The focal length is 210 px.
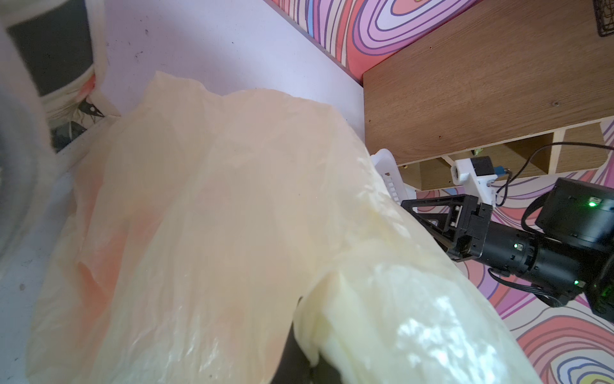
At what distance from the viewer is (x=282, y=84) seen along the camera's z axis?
14.98 inches

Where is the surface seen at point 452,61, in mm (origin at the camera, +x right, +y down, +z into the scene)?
(287, -238, 430)

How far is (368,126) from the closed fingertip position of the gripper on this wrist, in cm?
52.6

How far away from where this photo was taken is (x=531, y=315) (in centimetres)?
55.1

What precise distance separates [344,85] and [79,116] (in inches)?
18.56

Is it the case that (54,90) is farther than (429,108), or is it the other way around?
(429,108)

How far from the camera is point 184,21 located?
0.275 meters

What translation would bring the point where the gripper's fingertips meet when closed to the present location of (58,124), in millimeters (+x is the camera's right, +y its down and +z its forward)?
(-192, -97, 71)

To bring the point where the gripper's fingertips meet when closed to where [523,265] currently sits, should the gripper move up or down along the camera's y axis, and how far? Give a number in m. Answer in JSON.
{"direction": "down", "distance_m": 0.036}

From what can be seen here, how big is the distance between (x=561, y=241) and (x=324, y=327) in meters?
0.338

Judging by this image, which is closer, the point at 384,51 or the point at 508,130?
the point at 508,130

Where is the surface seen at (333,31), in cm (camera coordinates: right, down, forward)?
(5.5, -32.6, 47.6)

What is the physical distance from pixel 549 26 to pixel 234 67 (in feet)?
1.606

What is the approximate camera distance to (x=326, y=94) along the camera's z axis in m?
0.466

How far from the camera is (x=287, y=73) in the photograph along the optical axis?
39.3cm

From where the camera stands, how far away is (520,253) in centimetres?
26.3

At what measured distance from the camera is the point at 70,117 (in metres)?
0.172

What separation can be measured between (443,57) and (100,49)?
21.26 inches

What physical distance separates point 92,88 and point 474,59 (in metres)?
0.554

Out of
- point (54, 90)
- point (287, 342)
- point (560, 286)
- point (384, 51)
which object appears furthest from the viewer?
point (384, 51)

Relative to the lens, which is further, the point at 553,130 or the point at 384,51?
the point at 384,51

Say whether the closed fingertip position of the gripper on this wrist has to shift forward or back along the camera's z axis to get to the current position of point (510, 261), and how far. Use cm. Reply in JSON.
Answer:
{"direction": "forward", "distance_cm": 17.2}

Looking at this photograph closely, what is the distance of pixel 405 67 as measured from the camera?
1.645 ft

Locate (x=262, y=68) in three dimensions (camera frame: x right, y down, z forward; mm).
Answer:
(-77, -186, 354)

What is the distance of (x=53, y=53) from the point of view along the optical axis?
10.9 centimetres

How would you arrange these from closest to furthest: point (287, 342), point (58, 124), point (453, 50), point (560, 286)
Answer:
point (287, 342) → point (58, 124) → point (560, 286) → point (453, 50)

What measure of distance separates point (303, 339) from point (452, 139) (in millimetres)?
457
